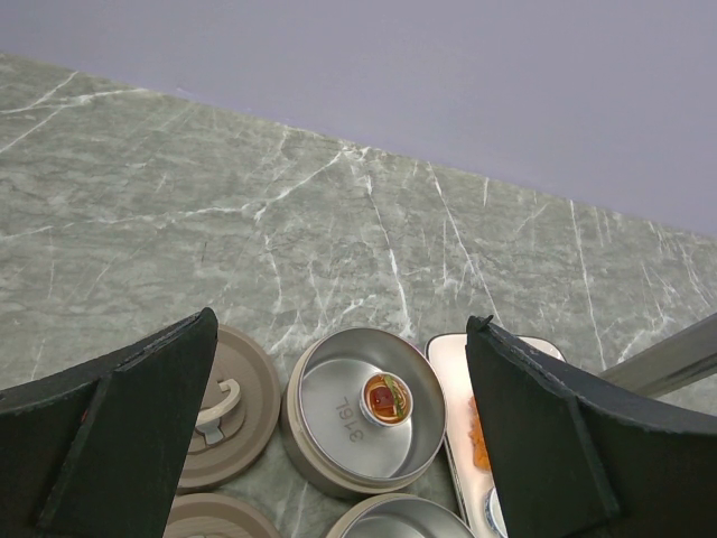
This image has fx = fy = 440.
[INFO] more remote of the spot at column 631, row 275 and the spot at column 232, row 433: The spot at column 631, row 275
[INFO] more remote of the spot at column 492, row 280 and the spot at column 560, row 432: The spot at column 492, row 280
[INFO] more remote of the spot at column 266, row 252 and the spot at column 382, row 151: The spot at column 382, row 151
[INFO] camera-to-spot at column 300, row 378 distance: 0.288 m
